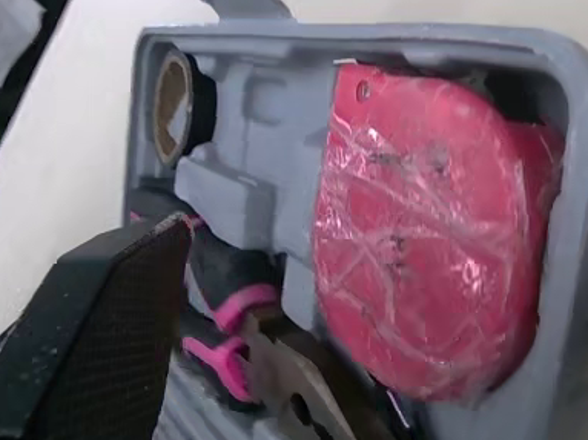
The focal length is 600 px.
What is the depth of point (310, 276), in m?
0.14
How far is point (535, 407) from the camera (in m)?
0.08
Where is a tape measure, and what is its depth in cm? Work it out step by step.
Pixel: (429, 238)
Opposite edges: (405, 394), (454, 81)
Span in pixels = sqrt((454 - 405)^2 + (394 - 81)^2) = 317 px
Physical span: about 5.3 cm
Depth = focal length * physical span / span in pixels = 600 * 5.3 / 317 = 10.0 cm
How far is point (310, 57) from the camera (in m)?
0.14
